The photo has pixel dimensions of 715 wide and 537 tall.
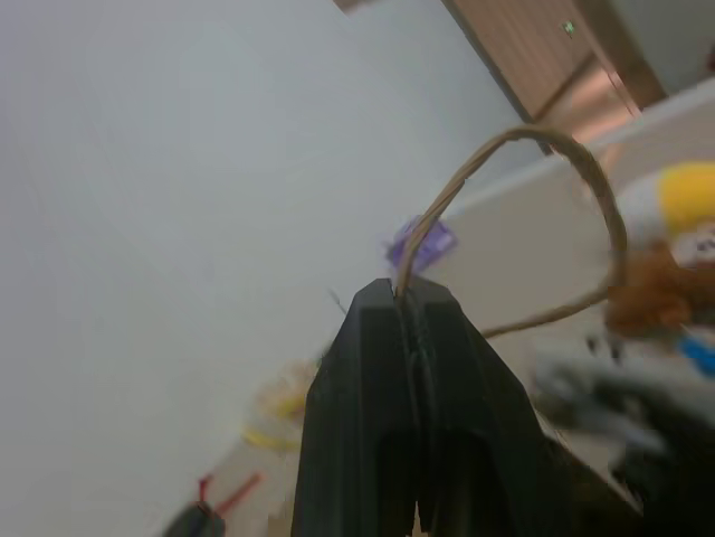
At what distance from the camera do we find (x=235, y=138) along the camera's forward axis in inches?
32.80

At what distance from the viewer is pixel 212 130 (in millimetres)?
817

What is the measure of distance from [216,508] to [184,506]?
0.360 feet

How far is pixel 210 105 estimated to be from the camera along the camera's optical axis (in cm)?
82.4

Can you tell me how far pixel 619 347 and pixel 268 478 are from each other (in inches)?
16.86

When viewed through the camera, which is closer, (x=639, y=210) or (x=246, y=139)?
(x=639, y=210)

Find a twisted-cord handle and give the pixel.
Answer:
(525, 213)

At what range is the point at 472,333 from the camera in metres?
0.072

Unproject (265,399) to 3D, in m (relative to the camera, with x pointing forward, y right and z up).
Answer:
(0.631, -0.138, -0.185)

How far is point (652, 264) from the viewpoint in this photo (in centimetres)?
32.8

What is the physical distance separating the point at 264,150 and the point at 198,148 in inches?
4.84

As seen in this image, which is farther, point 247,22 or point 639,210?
point 247,22

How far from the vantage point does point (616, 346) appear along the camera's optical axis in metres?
0.331

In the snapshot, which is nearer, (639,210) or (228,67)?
(639,210)

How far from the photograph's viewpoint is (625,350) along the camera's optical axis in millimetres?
321

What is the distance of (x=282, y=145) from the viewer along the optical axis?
0.878m

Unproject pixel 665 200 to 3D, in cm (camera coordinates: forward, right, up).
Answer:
(37.7, 26.1, 6.1)

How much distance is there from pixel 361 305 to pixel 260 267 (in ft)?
2.466
